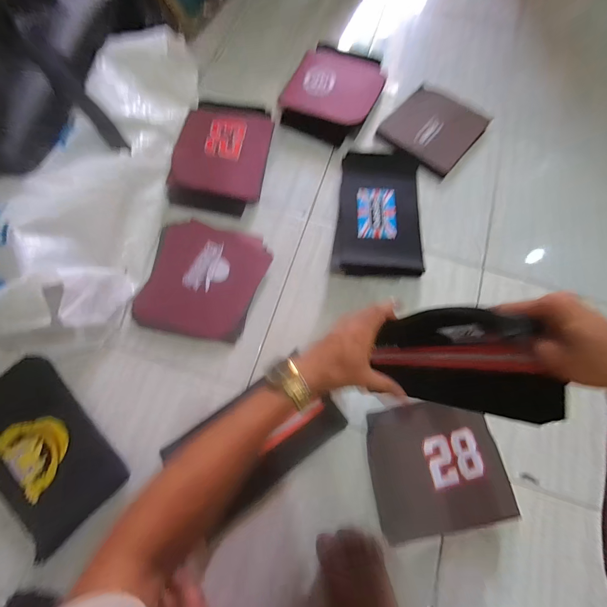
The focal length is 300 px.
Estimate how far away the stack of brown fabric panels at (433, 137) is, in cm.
75.5
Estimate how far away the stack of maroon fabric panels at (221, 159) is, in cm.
70.3
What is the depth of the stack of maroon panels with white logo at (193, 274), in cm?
61.9
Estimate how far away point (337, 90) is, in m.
0.754
